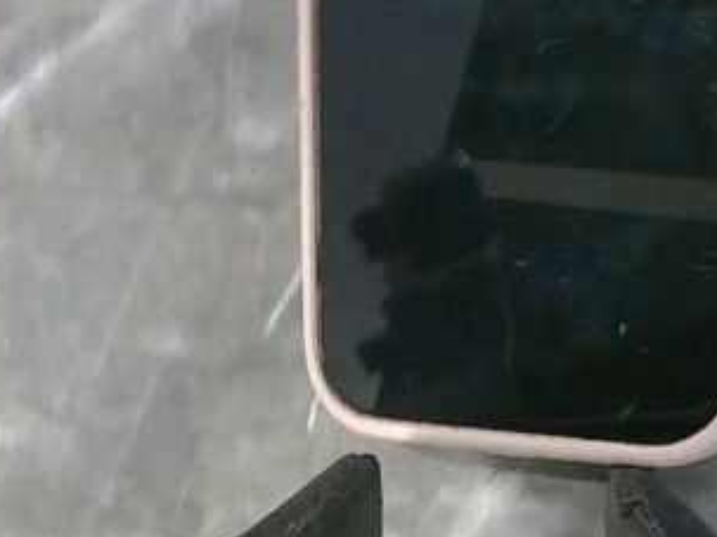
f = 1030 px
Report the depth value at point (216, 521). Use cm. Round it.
About 20 cm.
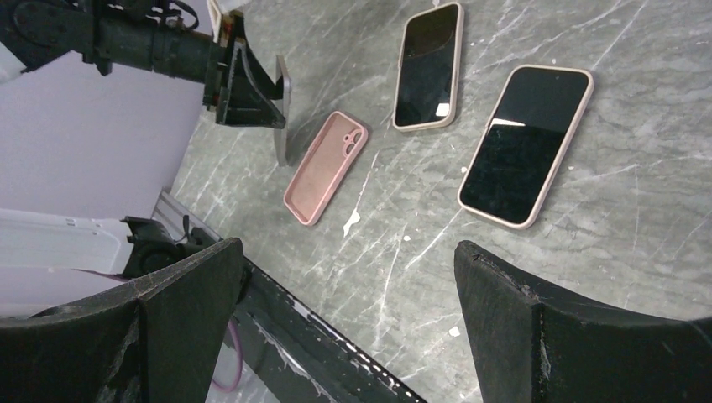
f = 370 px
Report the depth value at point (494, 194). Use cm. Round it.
About 34 cm.
